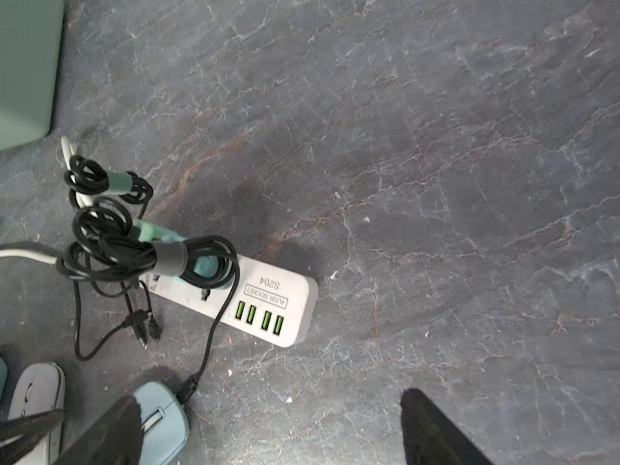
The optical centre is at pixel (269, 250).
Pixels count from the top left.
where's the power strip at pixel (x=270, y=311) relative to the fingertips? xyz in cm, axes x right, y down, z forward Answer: (0.2, -0.3, 13.7)
